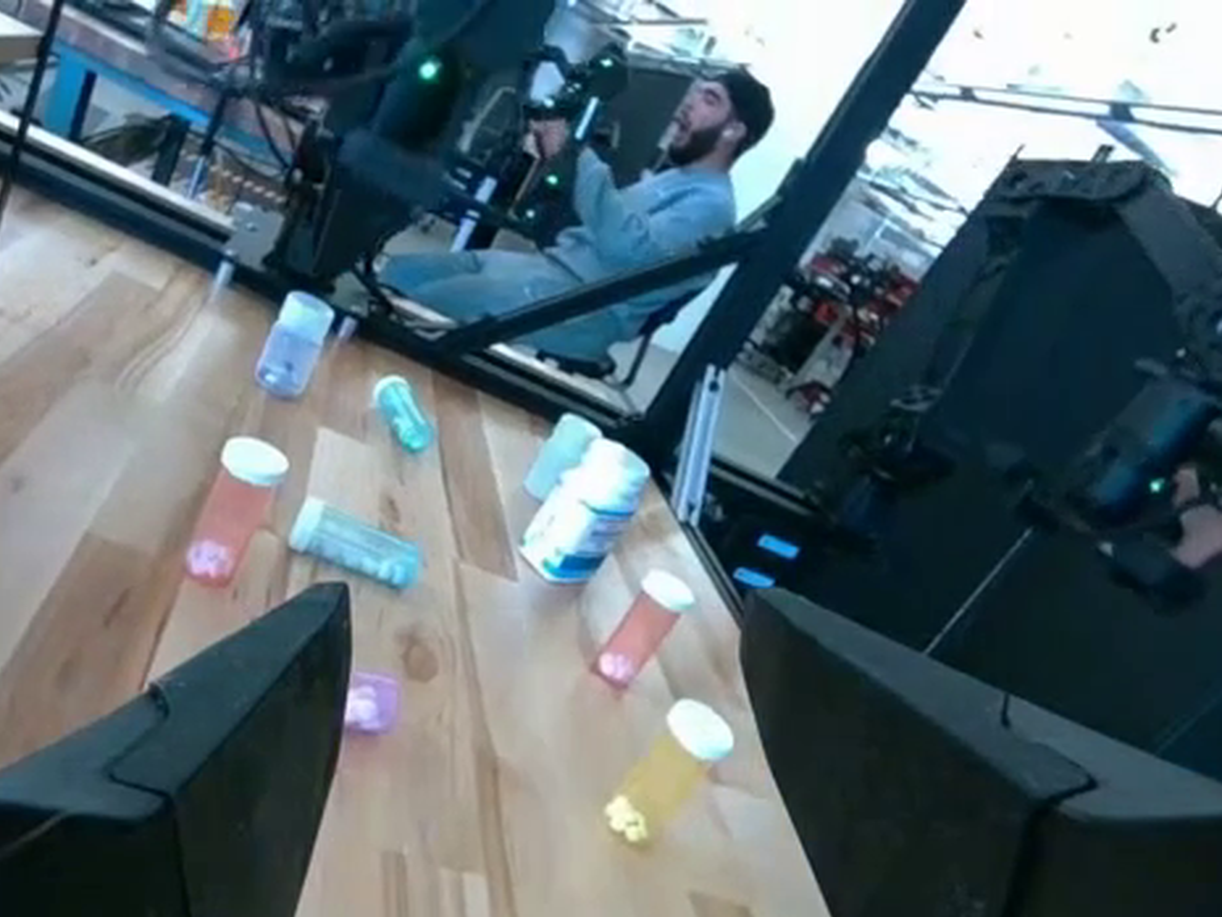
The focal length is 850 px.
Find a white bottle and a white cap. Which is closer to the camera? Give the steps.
White bottle: pixel (576, 526), depth ≈ 50.6 cm
White cap: pixel (256, 461), depth ≈ 34.5 cm
Depths: 34.5 < 50.6
Closer to the camera: white cap
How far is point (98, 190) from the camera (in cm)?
67.9
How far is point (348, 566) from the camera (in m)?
0.42
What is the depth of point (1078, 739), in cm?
6.7
